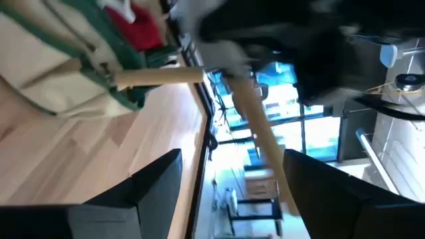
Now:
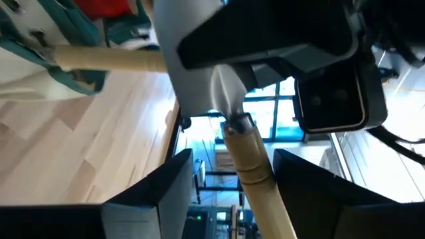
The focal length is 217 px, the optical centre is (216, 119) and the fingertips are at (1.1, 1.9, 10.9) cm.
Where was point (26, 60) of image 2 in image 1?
[95, 84]
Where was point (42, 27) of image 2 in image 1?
[107, 59]
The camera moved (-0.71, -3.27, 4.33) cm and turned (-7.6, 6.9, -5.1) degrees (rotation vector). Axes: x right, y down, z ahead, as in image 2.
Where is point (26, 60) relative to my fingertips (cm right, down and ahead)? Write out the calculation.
Same point in image 1: (95, 84)
Lens distortion: small
Without the rotation = (95, 84) rotated by (7.6, -6.9, 5.1) degrees = (58, 36)
Parallax in x = 58 − 26 = 32 px
Pixels from centre = 58 − 216 = -158 px
Depth = (focal length × move right − pixels from centre × move ahead) ÷ parallax = (217 × (-0.71) − (-158) × 4.33) ÷ 32 = (-154.07 − (-684.14)) ÷ 32 = 530.07 ÷ 32 = 16.6 cm
Right of the camera ≈ -14.8 cm
Down from the camera ≈ -4.6 cm
From the fingertips = (right, down, depth) − fingertips = (-14.8, -4.6, 16.6) − (1.1, 1.9, 10.9) = (-15.9, -6.5, 5.7) cm
Between the fingers? no
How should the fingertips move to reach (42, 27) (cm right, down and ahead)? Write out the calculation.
Same point in image 1: (107, 59)
Lens distortion: small
Without the rotation = (107, 59) rotated by (7.6, -6.9, 5.1) degrees = (73, 9)
Parallax in x = 73 − 42 = 31 px
Pixels from centre = 73 − 216 = -143 px
Depth = (focal length × move right − pixels from centre × move ahead) ÷ parallax = (217 × (-0.71) − (-143) × 4.33) ÷ 31 = (-154.07 − (-619.19)) ÷ 31 = 465.12 ÷ 31 = 15.0 cm
Right of the camera ≈ -12.3 cm
Down from the camera ≈ -6.4 cm
From the fingertips = (right, down, depth) − fingertips = (-12.3, -6.4, 15.0) − (1.1, 1.9, 10.9) = (-13.4, -8.3, 4.1) cm
Between the fingers? no
